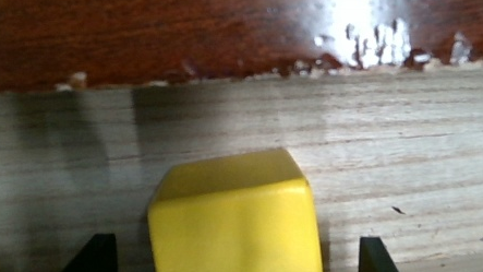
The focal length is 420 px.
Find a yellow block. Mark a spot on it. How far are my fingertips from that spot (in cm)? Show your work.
Where the fingertips would meet: pixel (242, 248), depth ≈ 16.4 cm
Yellow block: pixel (234, 228), depth ≈ 12.3 cm
Ahead = object depth - fingertip depth = 12.3 - 16.4 = -4.1 cm
Right of the fingertips ≈ 0.1 cm
Down from the fingertips ≈ -2.1 cm
Distance = √(ahead² + right² + down²) = √((-4.1)² + 0.1² + (-2.1)²) = 4.6 cm
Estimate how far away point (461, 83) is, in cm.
17.9
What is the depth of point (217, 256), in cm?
12.3
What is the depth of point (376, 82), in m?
0.17
